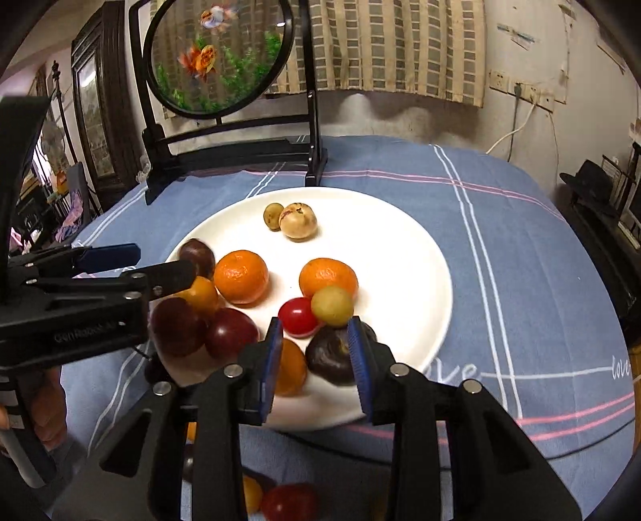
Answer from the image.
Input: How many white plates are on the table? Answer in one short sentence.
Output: There is one white plate on the table.
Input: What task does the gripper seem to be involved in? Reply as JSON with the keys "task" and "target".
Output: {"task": "picking up or placing an item", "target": "fruit on a plate"}
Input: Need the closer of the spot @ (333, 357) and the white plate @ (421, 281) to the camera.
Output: The spot @ (333, 357)
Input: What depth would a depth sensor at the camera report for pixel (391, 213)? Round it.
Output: 10 inches
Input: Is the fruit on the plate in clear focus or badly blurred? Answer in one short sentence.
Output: The fruit on the plate is in clear focus.
